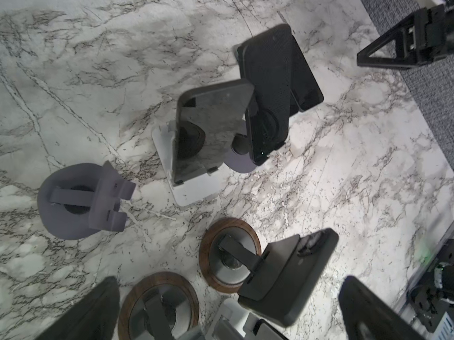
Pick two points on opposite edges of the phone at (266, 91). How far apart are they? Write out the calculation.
Actual size: about 15.1 cm
Endpoints: (265, 160), (267, 30)
Size in the image = sqrt((267 - 265)^2 + (160 - 30)^2) = 130 px
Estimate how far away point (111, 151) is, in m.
0.299
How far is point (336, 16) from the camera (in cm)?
54.0
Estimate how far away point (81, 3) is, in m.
0.328
